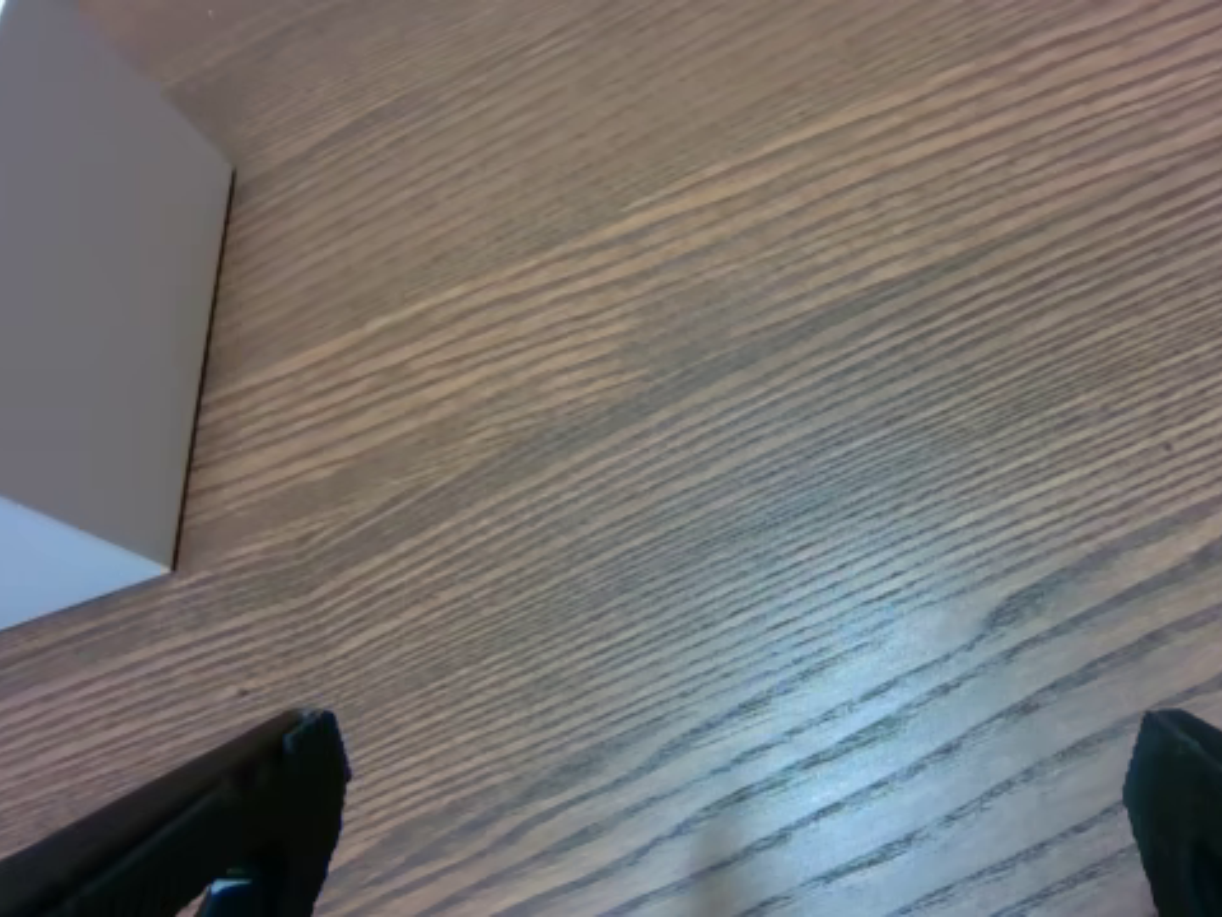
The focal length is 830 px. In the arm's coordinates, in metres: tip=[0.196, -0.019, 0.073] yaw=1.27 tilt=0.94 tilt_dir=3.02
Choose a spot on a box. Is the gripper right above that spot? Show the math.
Box: at (72, 192)
Spot straight below the gripper: (821, 820)
Offset right in the image: about -0.214 m
Offset up in the image: about 0.173 m
Image right, in the arm's axes = (cos(yaw), sin(yaw)) = (cos(1.27), sin(1.27)) = (0.296, 0.955)
Image up, in the arm's axes = (-sin(yaw), cos(yaw)) = (-0.955, 0.296)
Move = offset right * image right + offset up * image up = -0.214 * (0.296, 0.955) + 0.173 * (-0.955, 0.296) = (-0.229, -0.153) m
New position = tip + move = (0.196, -0.019) + (-0.229, -0.153) = (-0.033, -0.172) m
Distance to move = sqrt((-0.229)^2 + (-0.153)^2) = 0.275 m
Lined up (within 0.02 m)? 0.275 >= 0.02, so no
